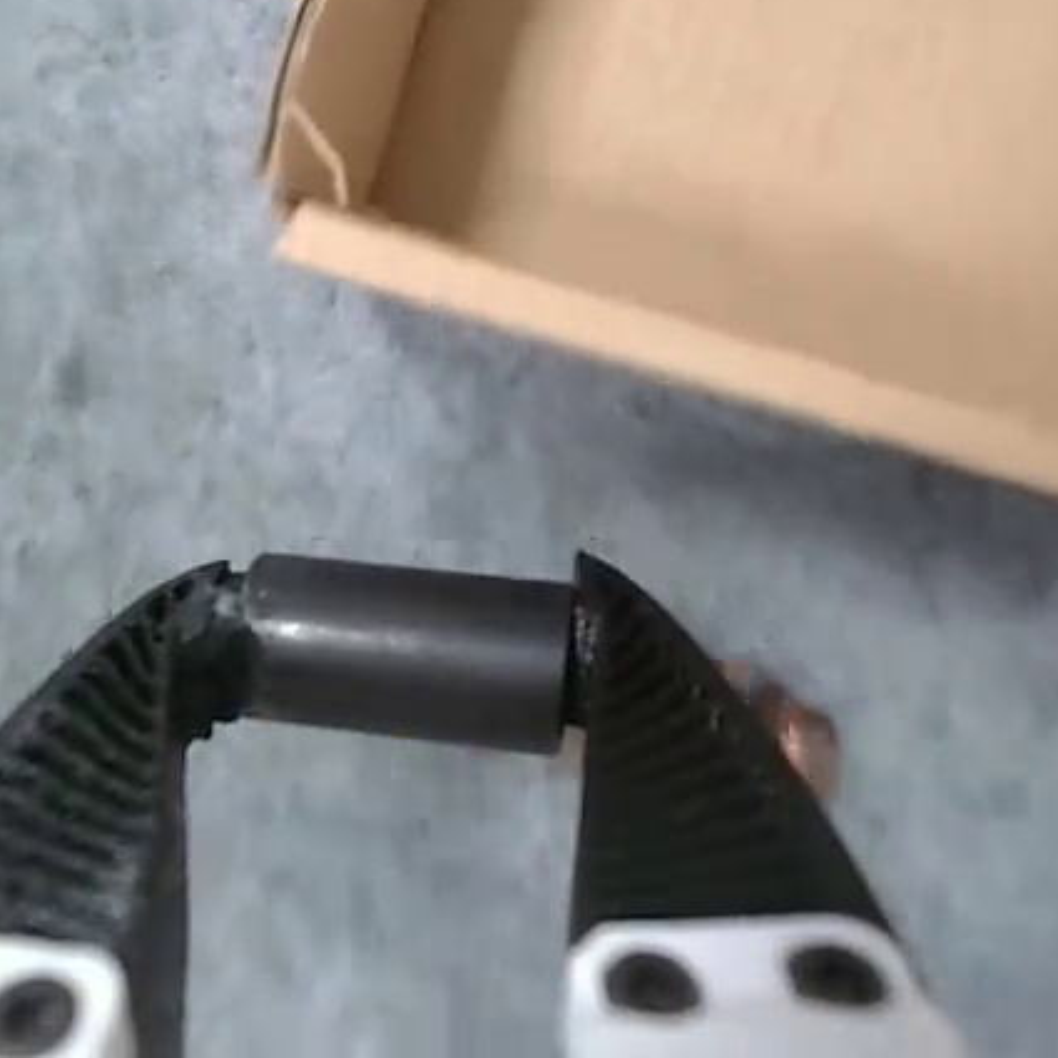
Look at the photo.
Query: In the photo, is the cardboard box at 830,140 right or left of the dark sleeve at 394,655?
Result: right
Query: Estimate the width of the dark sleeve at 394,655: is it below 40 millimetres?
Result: Yep
